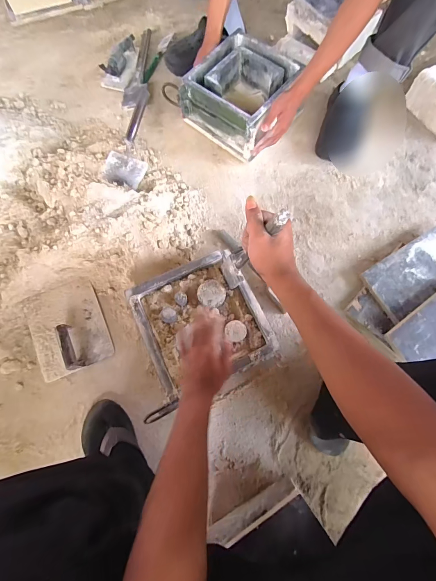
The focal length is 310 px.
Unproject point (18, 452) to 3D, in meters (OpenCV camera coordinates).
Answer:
(-0.427, 0.347, 0.667)

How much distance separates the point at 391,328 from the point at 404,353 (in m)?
0.061

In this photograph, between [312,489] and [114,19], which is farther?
[114,19]

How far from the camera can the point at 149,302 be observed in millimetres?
656

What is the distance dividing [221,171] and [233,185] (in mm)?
52

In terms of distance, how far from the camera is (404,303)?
724mm

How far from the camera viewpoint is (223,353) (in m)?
0.550

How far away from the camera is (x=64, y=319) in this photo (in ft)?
2.413

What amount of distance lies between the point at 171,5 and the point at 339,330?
1.253 m

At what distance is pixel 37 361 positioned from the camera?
0.712 meters

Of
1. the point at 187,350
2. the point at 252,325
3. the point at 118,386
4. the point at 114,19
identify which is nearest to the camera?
the point at 187,350

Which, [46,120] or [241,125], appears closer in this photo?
[241,125]

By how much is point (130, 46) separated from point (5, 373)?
3.187 feet

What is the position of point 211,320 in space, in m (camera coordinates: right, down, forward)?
(-0.012, 0.055, 0.570)

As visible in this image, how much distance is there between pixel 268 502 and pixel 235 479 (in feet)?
0.320

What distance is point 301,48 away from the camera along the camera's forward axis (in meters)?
0.923

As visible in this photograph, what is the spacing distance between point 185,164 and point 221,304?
0.440m

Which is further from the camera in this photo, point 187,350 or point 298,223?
point 298,223

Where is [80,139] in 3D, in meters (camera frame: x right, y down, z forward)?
(-0.394, -0.431, 0.892)

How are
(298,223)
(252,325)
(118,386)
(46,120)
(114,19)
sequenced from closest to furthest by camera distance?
1. (252,325)
2. (118,386)
3. (298,223)
4. (46,120)
5. (114,19)

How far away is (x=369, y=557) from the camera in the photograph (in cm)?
43.9

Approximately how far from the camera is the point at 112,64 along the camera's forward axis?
0.907m

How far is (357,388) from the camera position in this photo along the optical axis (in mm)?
334
